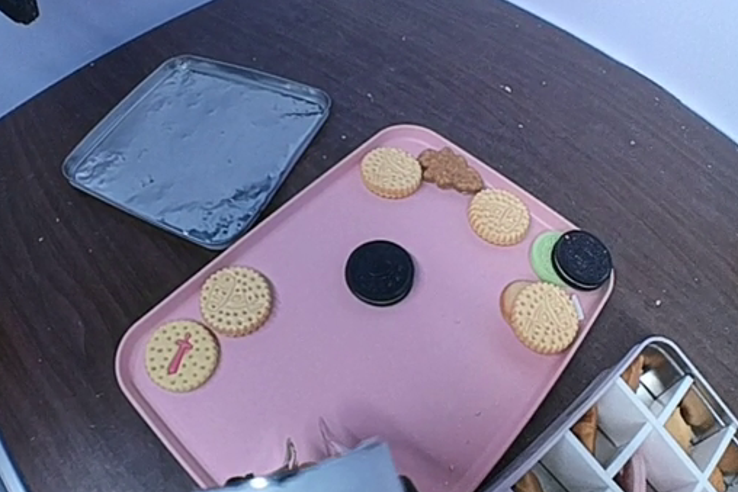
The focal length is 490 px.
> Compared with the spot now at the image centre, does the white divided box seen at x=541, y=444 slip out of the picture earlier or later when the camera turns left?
Earlier
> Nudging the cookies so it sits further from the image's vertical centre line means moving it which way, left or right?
Left
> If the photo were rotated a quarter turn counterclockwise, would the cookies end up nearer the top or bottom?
Bottom
